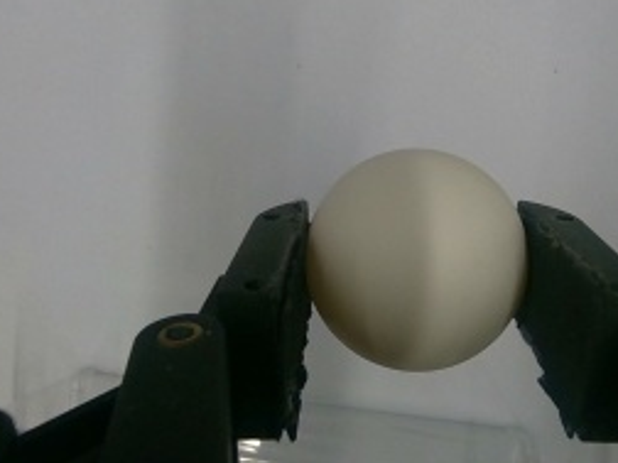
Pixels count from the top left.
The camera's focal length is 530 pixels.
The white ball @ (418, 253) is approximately 1.3 in in width.
